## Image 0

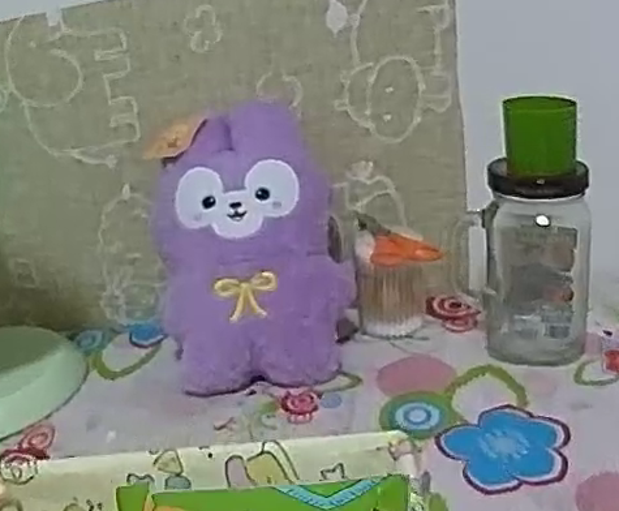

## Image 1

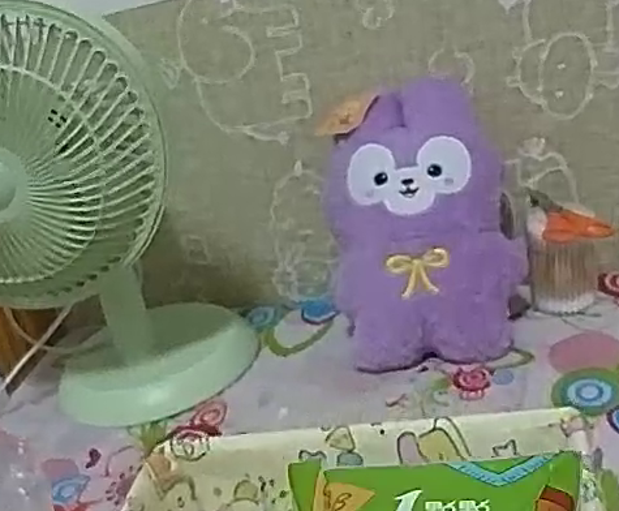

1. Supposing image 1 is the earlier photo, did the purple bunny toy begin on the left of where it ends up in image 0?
No.
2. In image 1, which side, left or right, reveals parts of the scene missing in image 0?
Left.
